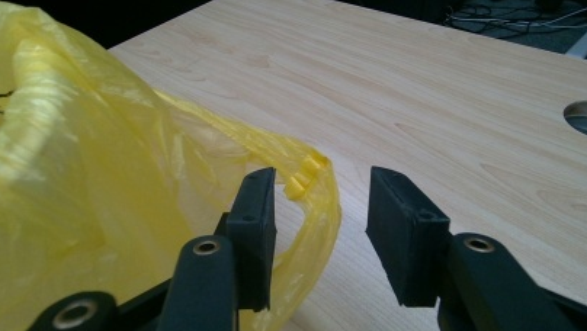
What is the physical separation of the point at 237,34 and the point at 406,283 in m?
0.433

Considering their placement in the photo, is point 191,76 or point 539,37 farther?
point 539,37

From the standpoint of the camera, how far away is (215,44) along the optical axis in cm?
42.9

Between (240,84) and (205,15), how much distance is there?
0.747 feet

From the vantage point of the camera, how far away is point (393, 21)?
0.405 meters

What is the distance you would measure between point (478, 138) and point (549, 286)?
0.120 meters

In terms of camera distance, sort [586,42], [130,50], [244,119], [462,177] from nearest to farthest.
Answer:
1. [462,177]
2. [244,119]
3. [130,50]
4. [586,42]

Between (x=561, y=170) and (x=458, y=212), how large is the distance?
0.280 ft

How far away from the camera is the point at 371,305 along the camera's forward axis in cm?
18.1

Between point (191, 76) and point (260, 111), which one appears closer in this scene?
point (260, 111)

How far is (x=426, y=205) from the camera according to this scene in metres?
0.077

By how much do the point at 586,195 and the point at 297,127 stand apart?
21.7cm

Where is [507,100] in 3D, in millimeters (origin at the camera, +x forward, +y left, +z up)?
(278, -190, 57)

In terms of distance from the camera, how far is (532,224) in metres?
0.200

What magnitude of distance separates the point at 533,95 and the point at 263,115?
0.245 meters

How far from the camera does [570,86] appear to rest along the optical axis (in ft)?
0.918

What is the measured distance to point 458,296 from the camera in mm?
66

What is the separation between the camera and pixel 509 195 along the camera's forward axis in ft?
0.709

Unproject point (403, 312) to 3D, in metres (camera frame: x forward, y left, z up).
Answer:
(0.176, -0.062, -0.083)

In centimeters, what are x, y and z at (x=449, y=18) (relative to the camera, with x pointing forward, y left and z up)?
(162.0, -80.5, 76.0)

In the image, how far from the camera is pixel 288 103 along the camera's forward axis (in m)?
0.318

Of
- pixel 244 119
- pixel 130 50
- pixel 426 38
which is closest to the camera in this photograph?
pixel 244 119

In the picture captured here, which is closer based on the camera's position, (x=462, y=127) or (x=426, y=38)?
(x=462, y=127)
